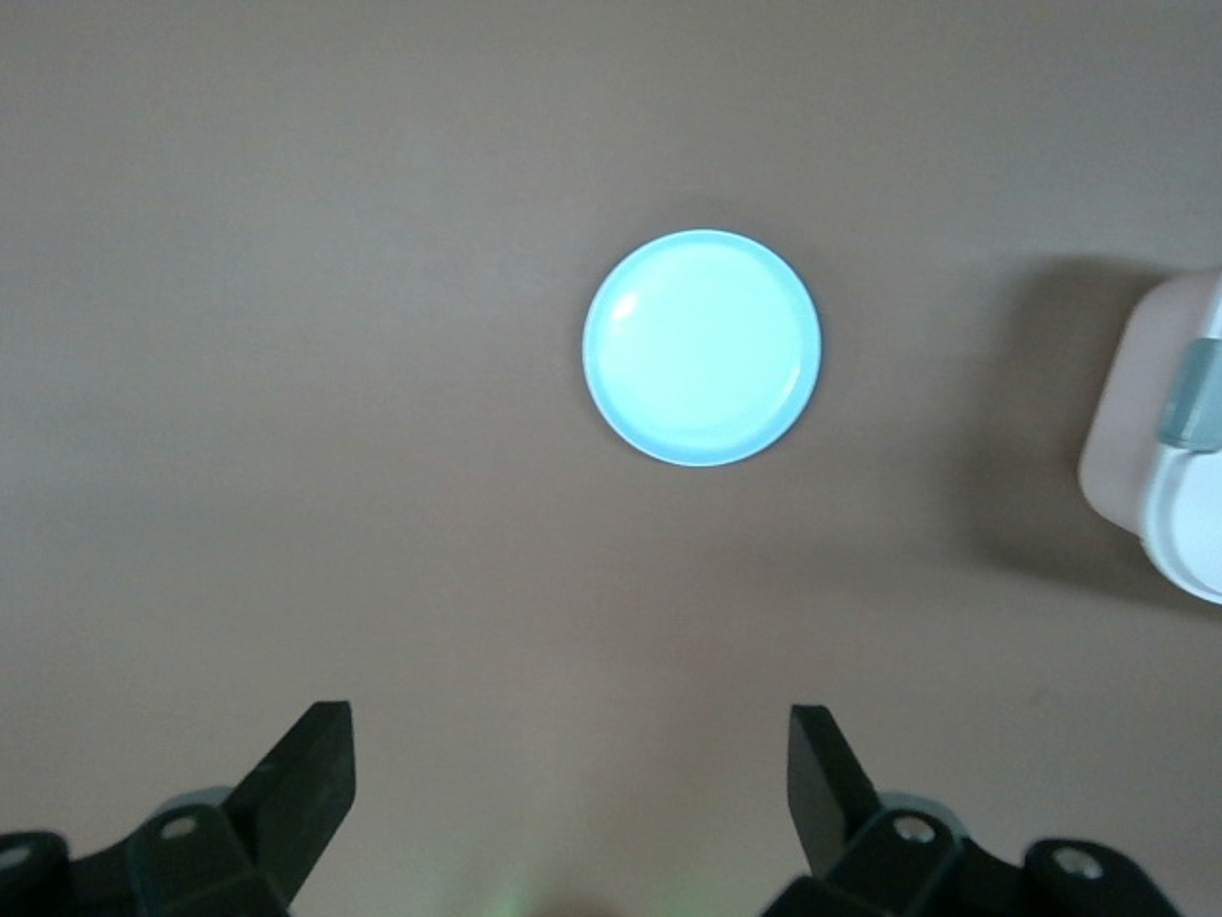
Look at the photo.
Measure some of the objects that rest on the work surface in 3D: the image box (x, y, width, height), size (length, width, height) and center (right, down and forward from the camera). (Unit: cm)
1. light blue round lid: [582, 229, 239, 237], [18.3, 18.1, 1.6], [7.2, -8.7, 59.9] cm

